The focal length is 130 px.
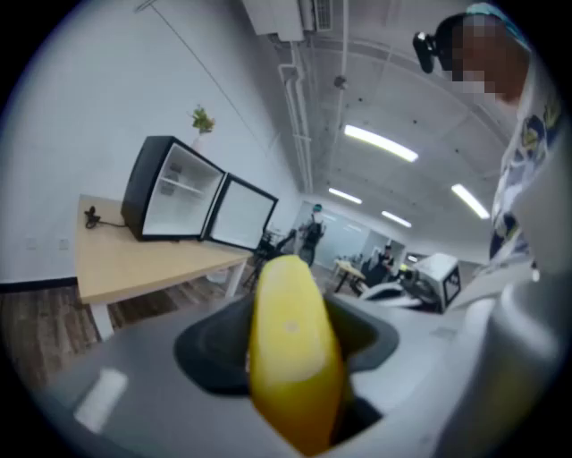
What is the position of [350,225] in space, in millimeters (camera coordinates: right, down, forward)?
(2661, -123, 5304)

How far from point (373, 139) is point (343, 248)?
437.6 cm

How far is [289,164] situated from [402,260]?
20.800 ft

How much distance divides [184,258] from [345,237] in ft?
18.300

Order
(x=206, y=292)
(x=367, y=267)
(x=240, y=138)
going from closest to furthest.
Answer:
(x=206, y=292), (x=240, y=138), (x=367, y=267)

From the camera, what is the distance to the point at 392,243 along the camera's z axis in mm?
5128

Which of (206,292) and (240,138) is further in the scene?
(240,138)

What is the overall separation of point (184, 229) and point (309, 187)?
4659mm

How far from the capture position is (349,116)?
183.6cm

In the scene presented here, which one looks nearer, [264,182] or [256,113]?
[256,113]

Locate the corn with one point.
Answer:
(290, 344)

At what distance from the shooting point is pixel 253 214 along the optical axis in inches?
36.88

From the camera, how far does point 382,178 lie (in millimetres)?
3339

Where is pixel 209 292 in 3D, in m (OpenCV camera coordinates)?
(-0.890, 0.730, 1.348)

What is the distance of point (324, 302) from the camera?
8.4 cm

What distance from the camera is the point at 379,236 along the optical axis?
203.37 inches

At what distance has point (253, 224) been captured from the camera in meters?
0.956

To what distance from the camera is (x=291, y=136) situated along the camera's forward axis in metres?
2.993
